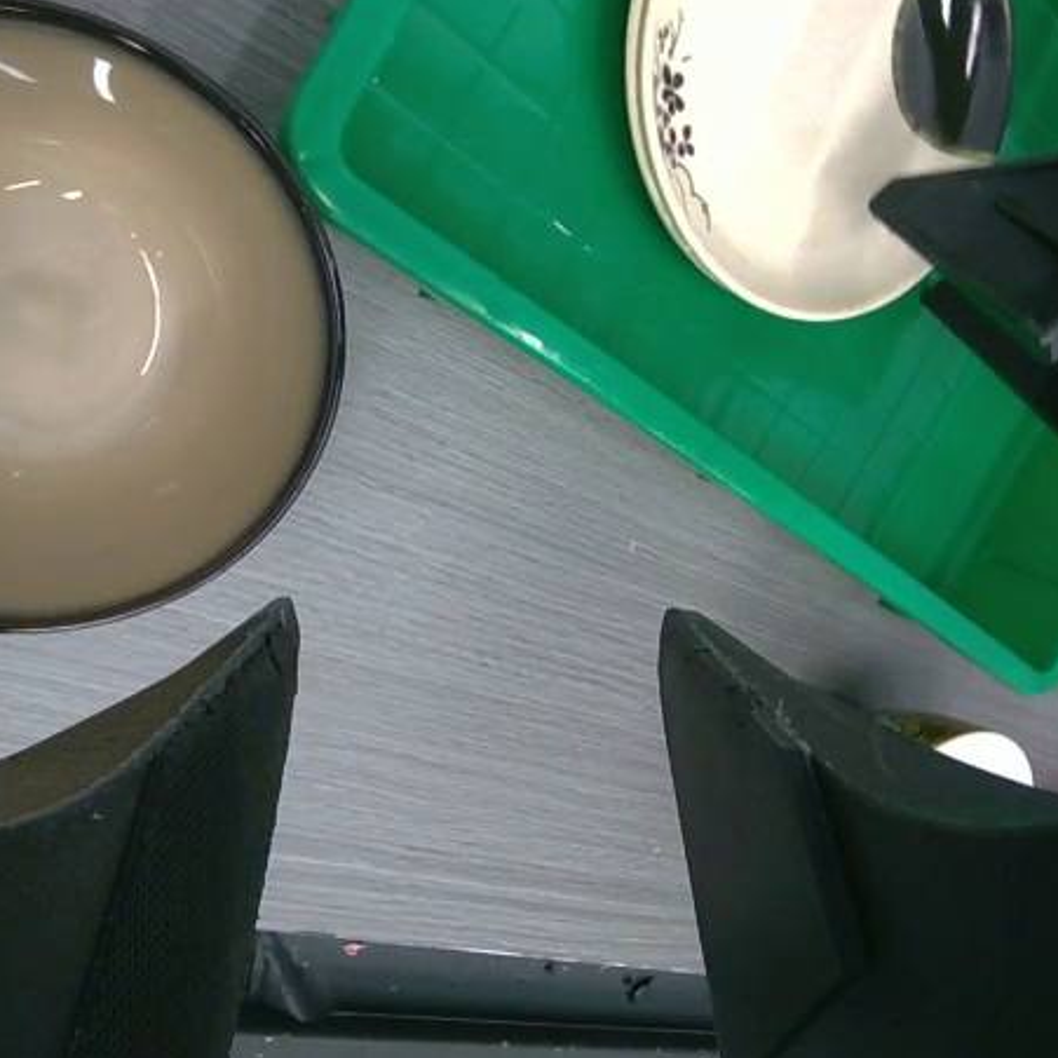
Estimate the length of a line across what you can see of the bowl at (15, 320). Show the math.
Real size ~ 12.2 cm
Edges: (50, 5), (50, 627)
Size in the image = 627 - 5 = 622 px
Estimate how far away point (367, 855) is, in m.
0.329
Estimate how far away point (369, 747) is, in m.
0.316
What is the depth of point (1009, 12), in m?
0.312
